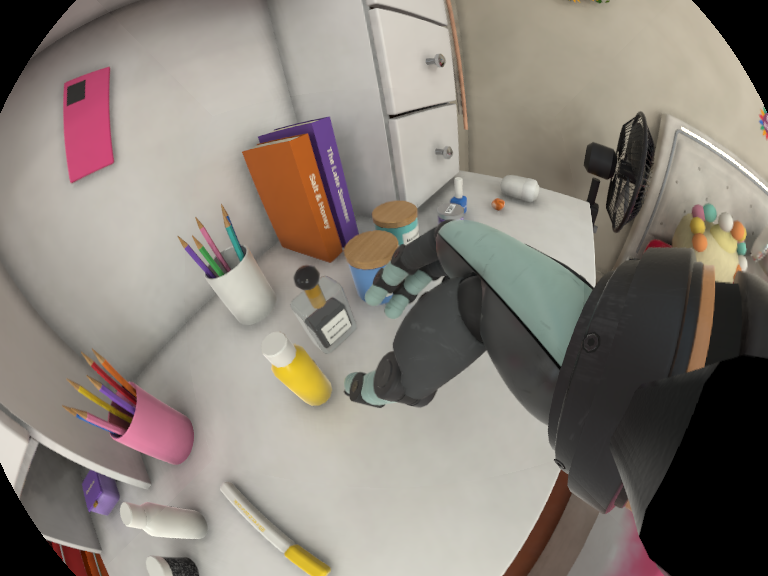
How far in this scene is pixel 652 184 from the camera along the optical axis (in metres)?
0.588

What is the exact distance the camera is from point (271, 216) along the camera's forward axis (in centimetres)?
40.0

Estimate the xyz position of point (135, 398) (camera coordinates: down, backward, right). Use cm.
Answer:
(12.9, -17.4, -29.0)

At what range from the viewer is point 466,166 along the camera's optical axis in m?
1.235

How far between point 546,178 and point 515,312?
1.371 meters

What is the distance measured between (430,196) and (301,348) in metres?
0.381

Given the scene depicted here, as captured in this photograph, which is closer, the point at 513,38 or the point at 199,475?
the point at 199,475

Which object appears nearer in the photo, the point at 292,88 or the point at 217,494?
the point at 217,494

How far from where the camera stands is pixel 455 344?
7.5cm

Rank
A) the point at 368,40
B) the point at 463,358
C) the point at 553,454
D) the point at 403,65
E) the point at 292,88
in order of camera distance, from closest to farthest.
the point at 463,358
the point at 553,454
the point at 368,40
the point at 403,65
the point at 292,88

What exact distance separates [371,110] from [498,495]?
0.474 m

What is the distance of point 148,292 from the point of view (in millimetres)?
280

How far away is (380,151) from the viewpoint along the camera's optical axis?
35.4 cm

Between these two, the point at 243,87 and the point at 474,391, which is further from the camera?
the point at 243,87

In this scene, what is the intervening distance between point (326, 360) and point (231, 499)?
189 mm

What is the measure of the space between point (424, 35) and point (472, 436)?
0.554m

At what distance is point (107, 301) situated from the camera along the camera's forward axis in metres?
0.217

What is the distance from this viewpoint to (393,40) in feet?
0.756

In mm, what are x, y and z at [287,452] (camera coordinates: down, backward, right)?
(160, -200, -94)

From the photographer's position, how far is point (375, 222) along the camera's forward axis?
0.335 meters

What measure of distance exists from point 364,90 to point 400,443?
0.434 metres

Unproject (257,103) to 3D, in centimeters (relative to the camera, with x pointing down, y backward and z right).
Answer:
(-31.7, -31.8, -21.7)

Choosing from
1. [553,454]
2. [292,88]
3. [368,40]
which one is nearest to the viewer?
[553,454]
